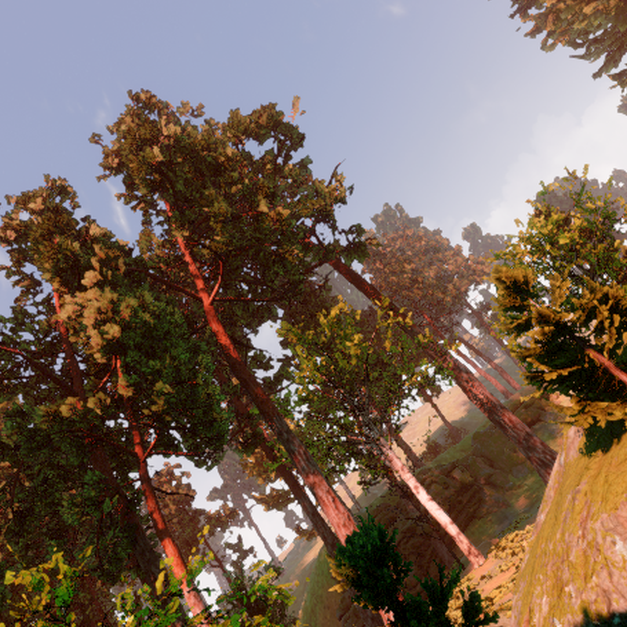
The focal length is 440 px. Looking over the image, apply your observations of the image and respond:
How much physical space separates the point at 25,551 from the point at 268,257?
2187 centimetres

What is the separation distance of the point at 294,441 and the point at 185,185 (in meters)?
18.2

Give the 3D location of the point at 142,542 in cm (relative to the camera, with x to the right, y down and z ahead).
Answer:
(-714, 954, 1833)

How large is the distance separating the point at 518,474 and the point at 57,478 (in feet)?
115

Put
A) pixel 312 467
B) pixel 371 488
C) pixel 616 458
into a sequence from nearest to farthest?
1. pixel 616 458
2. pixel 312 467
3. pixel 371 488

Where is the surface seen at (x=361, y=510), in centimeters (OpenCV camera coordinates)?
(449, 1848, 4127)

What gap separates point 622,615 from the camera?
6665mm

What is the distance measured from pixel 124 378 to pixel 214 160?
1790cm

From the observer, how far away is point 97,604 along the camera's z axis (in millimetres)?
36470

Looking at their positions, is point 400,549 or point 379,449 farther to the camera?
point 400,549

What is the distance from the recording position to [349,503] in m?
77.7

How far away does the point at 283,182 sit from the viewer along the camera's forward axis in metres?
48.2

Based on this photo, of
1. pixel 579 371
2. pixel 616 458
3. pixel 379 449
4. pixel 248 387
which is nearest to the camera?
pixel 616 458

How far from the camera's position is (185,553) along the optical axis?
5056cm

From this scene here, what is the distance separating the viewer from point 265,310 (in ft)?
112

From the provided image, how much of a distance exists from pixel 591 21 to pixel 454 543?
57827 millimetres

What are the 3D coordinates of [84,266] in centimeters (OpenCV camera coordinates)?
(-1281, -262, 2464)

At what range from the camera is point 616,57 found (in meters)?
57.9

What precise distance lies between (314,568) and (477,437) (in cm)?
1948

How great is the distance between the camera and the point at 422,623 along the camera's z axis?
3.79m

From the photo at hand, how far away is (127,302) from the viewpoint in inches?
752

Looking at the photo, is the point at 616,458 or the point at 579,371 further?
the point at 579,371

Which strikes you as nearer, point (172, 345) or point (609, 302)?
point (609, 302)
